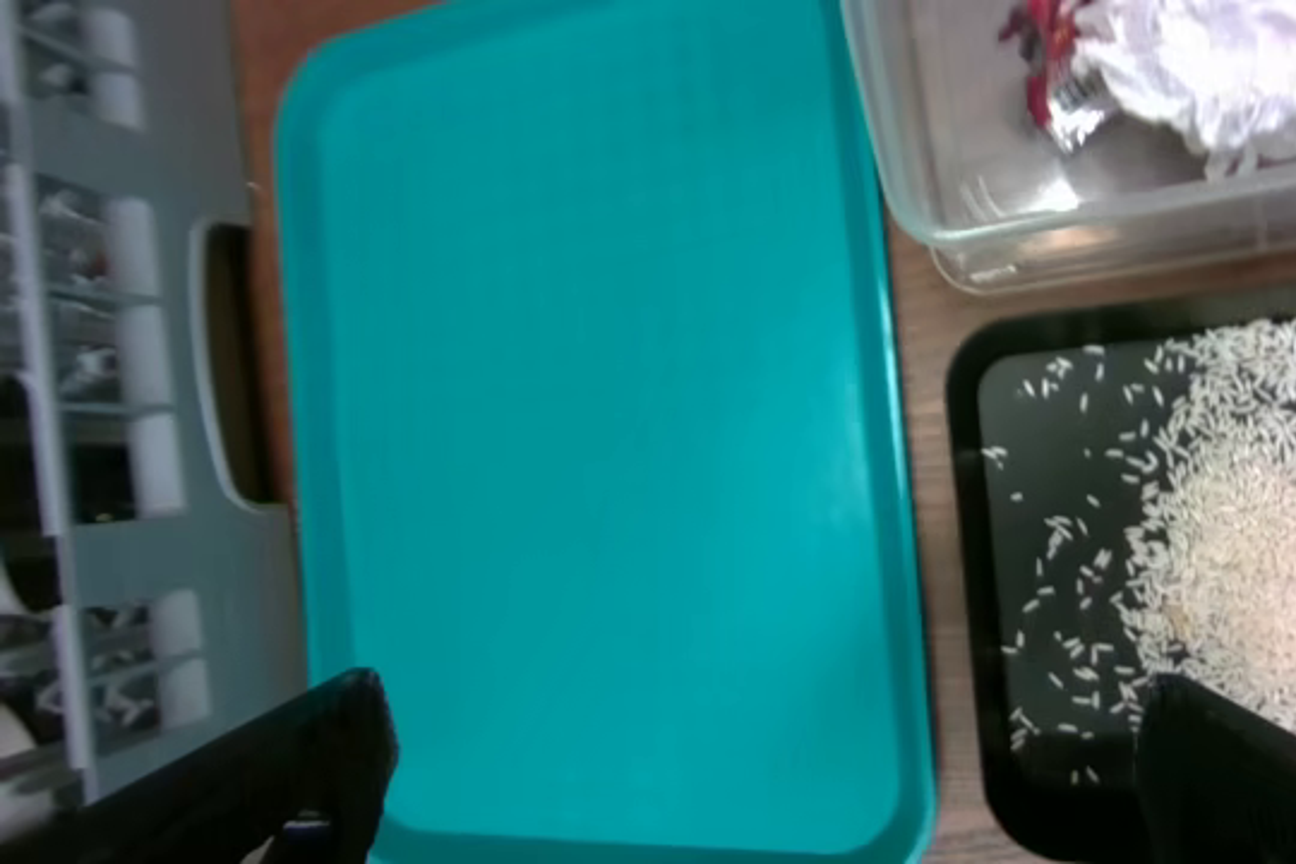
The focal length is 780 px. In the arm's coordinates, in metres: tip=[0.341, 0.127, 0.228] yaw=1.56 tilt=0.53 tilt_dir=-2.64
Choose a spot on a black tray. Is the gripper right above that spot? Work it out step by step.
Black tray: at (1074, 824)
Spot straight below the gripper: (918, 535)
Gap right in the picture ≈ 0.057 m
Gap up in the picture ≈ -0.109 m
Picture right, in the arm's axes = (cos(yaw), sin(yaw)) = (cos(1.56), sin(1.56)) = (0.011, 1.000)
Picture up, in the arm's axes = (-sin(yaw), cos(yaw)) = (-1.000, 0.011)
Move = gap right · picture right + gap up · picture up = 0.057 · (0.011, 1.000) + (-0.109) · (-1.000, 0.011) = (0.110, 0.056) m
Goal = tip + move = (0.341, 0.127) + (0.110, 0.056) = (0.451, 0.183) m
Distance to move = √(0.110² + 0.056²) = 0.123 m
Lined up (within 0.02 m)? 0.123 ≥ 0.02, so no
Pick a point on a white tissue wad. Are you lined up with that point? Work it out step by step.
White tissue wad: at (1234, 70)
Spot straight below the gripper: (918, 535)
Gap right in the picture ≈ 0.099 m
Gap up in the picture ≈ 0.150 m
Picture right, in the arm's axes = (cos(yaw), sin(yaw)) = (cos(1.56), sin(1.56)) = (0.011, 1.000)
Picture up, in the arm's axes = (-sin(yaw), cos(yaw)) = (-1.000, 0.011)
Move = gap right · picture right + gap up · picture up = 0.099 · (0.011, 1.000) + 0.150 · (-1.000, 0.011) = (-0.149, 0.101) m
Goal = tip + move = (0.341, 0.127) + (-0.149, 0.101) = (0.192, 0.228) m
Distance to move = √((-0.149)² + 0.101²) = 0.180 m
Lined up (within 0.02 m)? 0.180 ≥ 0.02, so no
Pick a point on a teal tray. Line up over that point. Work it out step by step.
Teal tray: at (606, 502)
Spot straight below the gripper: (918, 535)
Gap right in the picture ≈ -0.142 m
Gap up in the picture ≈ 0.008 m
Picture right, in the arm's axes = (cos(yaw), sin(yaw)) = (cos(1.56), sin(1.56)) = (0.011, 1.000)
Picture up, in the arm's axes = (-sin(yaw), cos(yaw)) = (-1.000, 0.011)
Move = gap right · picture right + gap up · picture up = -0.142 · (0.011, 1.000) + 0.008 · (-1.000, 0.011) = (-0.010, -0.142) m
Goal = tip + move = (0.341, 0.127) + (-0.010, -0.142) = (0.331, -0.015) m
Distance to move = √((-0.010)² + (-0.142)²) = 0.142 m
Lined up already (within 0.02 m)? 0.142 ≥ 0.02, so no
